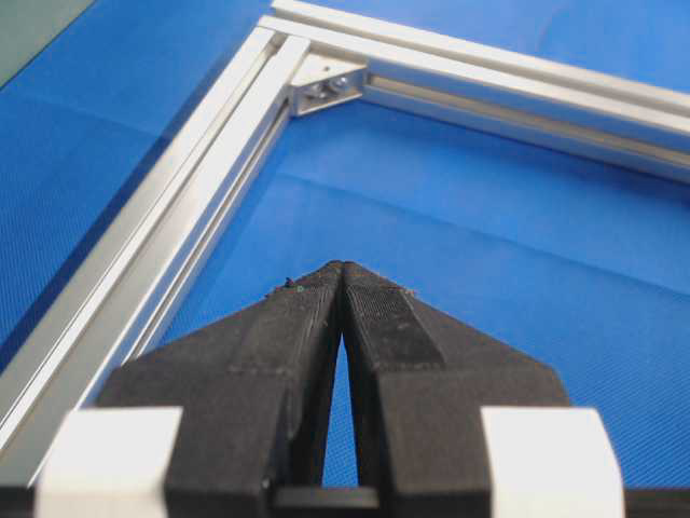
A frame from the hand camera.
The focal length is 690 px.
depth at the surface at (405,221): 0.305m
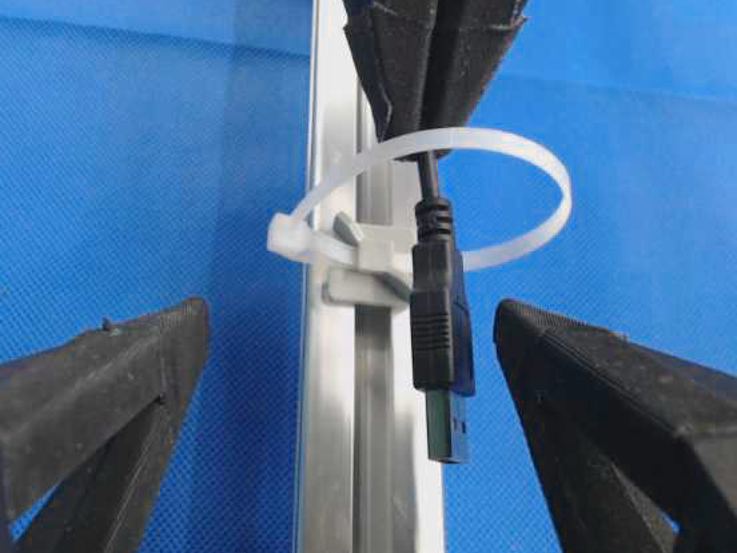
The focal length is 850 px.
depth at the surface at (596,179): 0.264m
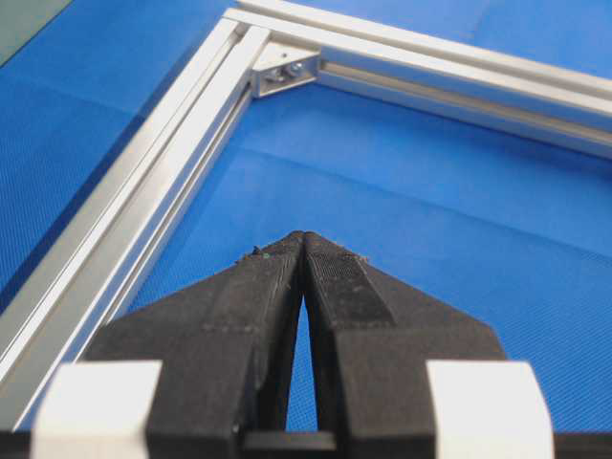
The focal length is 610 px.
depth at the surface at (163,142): 0.291m
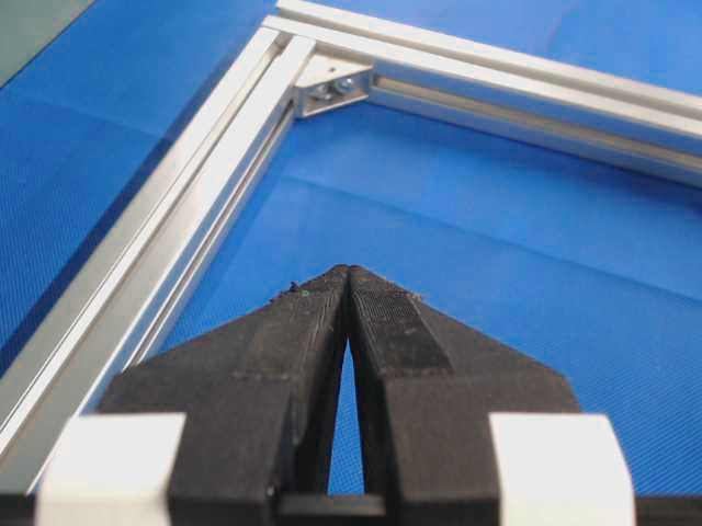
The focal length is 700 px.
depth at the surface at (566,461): 0.065m
